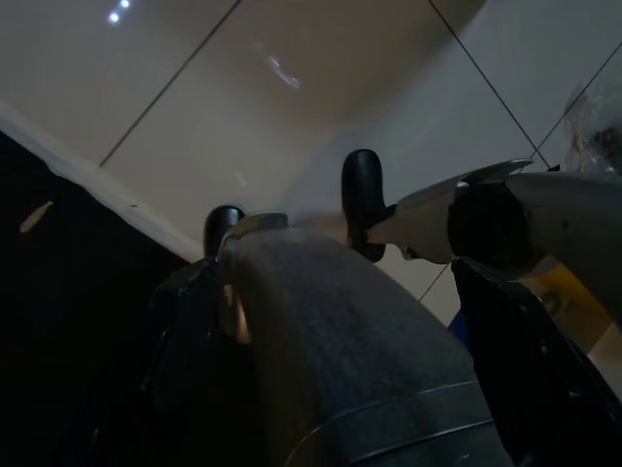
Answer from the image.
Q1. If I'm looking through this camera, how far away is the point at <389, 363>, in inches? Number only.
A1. 4.7

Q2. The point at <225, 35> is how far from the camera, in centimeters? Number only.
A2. 56.7

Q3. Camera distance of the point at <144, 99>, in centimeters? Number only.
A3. 54.9

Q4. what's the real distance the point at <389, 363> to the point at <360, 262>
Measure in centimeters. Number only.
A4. 8.0

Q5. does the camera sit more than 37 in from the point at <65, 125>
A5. No

